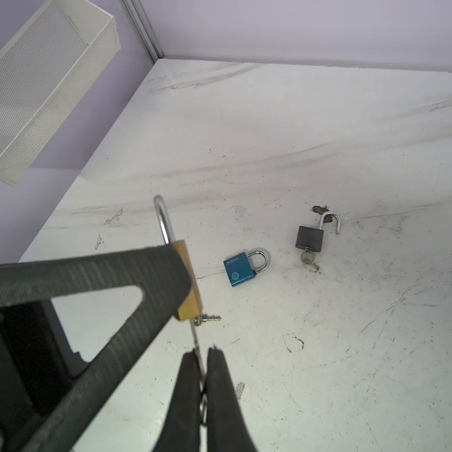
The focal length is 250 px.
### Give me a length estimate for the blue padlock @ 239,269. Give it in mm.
64 mm

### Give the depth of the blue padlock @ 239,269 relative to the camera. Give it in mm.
358 mm

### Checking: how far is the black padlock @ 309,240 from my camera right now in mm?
345 mm

